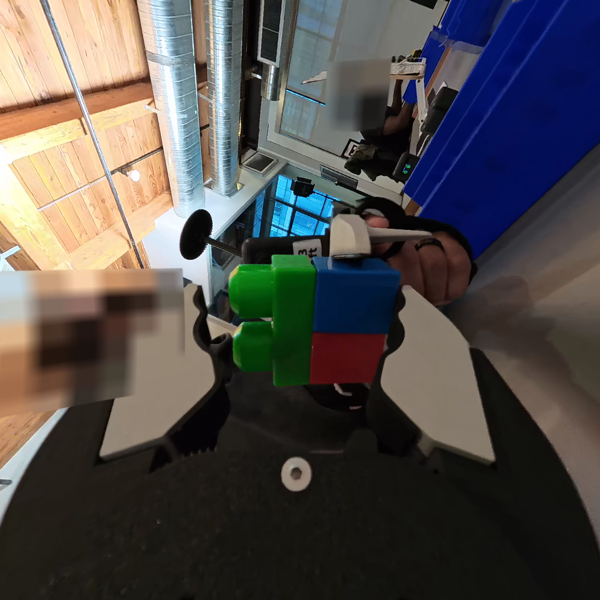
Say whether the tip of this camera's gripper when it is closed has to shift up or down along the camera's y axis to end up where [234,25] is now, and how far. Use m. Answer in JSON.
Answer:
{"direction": "up", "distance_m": 2.797}

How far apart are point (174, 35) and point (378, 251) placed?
3.126 metres

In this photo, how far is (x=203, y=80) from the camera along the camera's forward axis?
3.196 m

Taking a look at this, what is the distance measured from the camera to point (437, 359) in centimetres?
8.0

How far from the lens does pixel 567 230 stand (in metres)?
0.224

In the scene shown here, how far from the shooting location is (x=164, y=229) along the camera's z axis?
132.33 inches

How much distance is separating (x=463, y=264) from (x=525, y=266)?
120 millimetres

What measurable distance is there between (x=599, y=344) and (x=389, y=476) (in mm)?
214

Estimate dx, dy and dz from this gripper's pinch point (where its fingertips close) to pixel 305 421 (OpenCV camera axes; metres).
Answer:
(0.011, 0.236, 0.325)

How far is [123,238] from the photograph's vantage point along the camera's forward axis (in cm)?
306.0

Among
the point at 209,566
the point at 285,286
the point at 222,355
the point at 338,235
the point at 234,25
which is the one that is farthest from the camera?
the point at 234,25

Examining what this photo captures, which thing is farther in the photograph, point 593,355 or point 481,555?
point 593,355

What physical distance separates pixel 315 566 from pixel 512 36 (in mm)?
544

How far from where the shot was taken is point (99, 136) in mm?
2478

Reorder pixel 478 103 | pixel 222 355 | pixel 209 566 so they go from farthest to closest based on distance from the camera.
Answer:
pixel 222 355, pixel 478 103, pixel 209 566

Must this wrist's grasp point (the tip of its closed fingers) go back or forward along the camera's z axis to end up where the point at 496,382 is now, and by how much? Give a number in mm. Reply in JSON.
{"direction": "back", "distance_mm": 71}

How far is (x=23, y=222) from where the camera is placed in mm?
1779

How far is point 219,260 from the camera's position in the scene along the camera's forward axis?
4.287 metres

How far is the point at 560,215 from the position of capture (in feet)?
0.777

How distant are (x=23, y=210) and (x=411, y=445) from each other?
2.673m

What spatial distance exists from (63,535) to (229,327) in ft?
12.175

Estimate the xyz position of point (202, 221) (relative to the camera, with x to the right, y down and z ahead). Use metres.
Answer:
(-0.736, -0.590, 1.898)

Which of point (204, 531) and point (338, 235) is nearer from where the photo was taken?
point (204, 531)

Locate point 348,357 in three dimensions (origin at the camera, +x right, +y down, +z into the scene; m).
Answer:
(0.025, 0.030, 0.132)

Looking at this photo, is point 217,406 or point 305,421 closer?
point 217,406

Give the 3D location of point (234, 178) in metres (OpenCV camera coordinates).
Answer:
(-1.007, -1.872, 3.872)

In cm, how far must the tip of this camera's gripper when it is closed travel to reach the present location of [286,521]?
11.1
